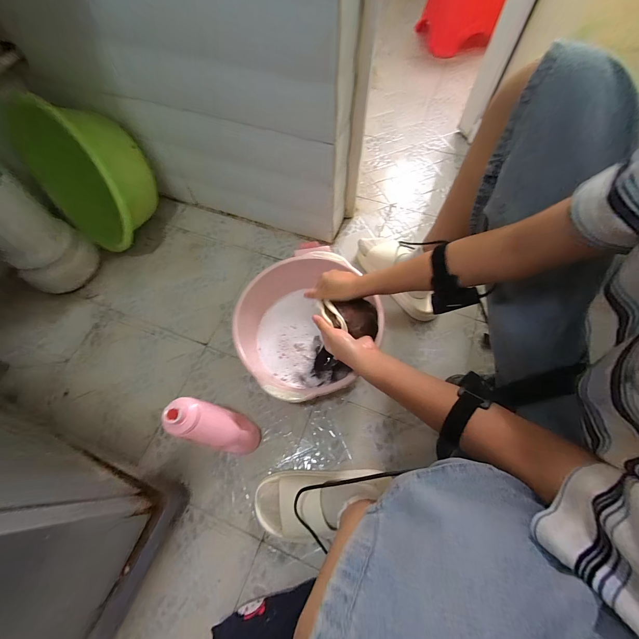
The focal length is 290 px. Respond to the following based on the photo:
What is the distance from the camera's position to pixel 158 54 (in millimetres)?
551

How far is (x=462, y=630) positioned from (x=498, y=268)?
0.346m

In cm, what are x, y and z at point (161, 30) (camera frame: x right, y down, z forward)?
(-27.5, -50.4, 50.6)

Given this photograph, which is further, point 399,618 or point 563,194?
point 563,194

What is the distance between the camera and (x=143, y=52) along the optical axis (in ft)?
1.851

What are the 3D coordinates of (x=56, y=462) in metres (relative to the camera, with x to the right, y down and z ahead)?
(-0.409, 0.222, 0.451)

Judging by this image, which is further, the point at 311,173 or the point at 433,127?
the point at 433,127

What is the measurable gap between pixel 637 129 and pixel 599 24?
1.821 feet

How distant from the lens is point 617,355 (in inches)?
9.19

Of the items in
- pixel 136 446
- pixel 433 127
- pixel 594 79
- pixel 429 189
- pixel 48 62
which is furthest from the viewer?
pixel 433 127

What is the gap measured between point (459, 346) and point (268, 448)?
50.7 cm

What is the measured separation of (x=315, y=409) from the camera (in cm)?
65.1

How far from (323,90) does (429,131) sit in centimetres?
80.7

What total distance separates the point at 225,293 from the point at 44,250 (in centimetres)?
42.7

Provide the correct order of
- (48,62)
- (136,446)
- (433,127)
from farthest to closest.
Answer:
1. (433,127)
2. (48,62)
3. (136,446)

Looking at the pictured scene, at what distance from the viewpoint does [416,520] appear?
0.231 meters

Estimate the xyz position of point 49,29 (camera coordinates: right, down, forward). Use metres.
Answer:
(-0.575, -0.618, 0.619)

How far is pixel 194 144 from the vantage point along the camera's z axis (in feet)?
2.297

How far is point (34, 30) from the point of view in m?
0.629

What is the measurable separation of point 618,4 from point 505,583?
1004 millimetres

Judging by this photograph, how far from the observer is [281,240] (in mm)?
863

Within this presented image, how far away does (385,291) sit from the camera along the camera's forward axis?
19.14 inches

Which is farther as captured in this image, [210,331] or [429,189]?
[429,189]
